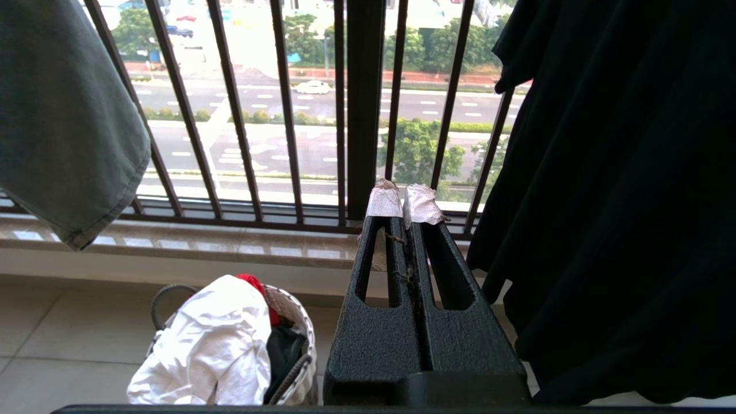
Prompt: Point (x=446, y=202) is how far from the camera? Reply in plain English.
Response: Judging by eye, point (x=446, y=202) is 1.25 m from the camera.

